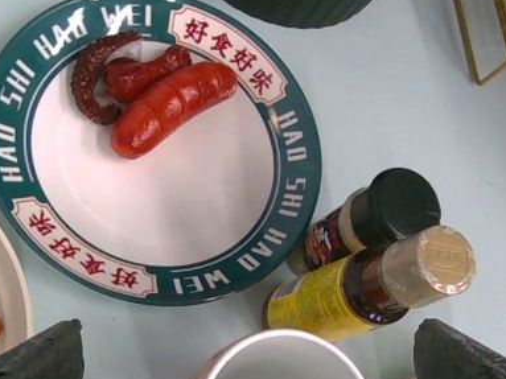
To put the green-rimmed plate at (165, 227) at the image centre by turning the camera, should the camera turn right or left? Left.
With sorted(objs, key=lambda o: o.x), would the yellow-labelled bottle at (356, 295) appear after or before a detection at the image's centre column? After.
